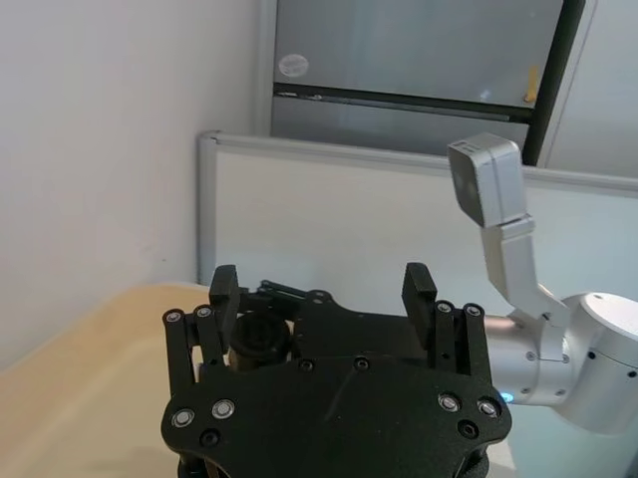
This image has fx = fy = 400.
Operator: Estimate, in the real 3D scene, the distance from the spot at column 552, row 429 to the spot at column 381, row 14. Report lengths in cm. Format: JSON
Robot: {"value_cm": 94.9}
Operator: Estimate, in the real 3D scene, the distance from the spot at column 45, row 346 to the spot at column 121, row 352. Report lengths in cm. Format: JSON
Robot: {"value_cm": 10.1}
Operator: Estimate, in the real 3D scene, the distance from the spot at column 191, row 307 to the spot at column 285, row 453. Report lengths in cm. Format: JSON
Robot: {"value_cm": 40.5}
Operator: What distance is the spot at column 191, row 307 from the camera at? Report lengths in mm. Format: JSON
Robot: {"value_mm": 468}
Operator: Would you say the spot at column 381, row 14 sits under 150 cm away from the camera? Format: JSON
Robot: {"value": true}
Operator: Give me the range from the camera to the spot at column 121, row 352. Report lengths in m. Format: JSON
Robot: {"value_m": 0.439}
